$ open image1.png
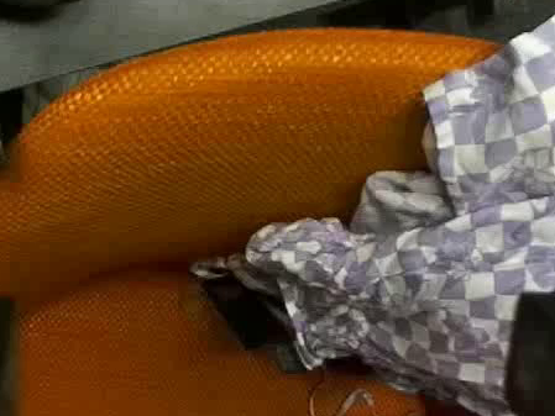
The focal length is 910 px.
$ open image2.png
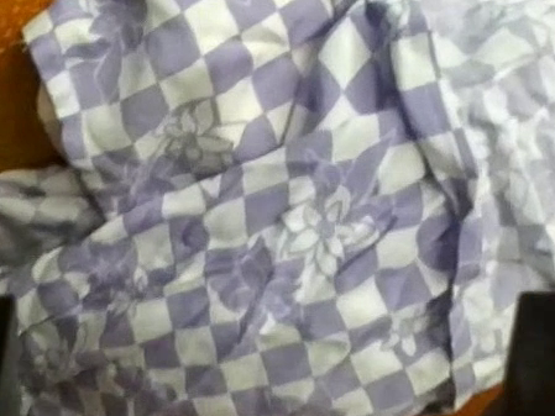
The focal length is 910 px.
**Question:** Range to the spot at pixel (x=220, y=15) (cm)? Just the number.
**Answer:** 27.9

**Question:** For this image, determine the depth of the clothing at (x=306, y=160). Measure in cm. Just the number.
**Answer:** 29.1

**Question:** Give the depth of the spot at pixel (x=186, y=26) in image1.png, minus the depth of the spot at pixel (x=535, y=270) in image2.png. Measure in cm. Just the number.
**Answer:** 16.6

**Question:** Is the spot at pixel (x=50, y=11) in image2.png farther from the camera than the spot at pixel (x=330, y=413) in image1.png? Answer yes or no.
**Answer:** no

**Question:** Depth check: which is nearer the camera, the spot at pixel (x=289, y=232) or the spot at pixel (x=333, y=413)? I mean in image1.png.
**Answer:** spot at pixel (x=289, y=232)

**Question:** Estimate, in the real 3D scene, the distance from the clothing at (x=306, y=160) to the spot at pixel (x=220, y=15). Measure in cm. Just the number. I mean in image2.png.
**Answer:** 5.2

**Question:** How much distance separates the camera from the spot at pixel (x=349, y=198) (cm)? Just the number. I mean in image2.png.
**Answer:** 29.4

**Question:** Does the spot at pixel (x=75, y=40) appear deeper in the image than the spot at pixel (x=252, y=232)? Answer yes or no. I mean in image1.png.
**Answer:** no

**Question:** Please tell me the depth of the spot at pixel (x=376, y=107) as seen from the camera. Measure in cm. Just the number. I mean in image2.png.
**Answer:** 28.8

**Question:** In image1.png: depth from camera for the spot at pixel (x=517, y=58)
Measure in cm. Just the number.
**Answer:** 44.6

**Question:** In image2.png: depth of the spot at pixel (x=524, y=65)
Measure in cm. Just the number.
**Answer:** 29.6

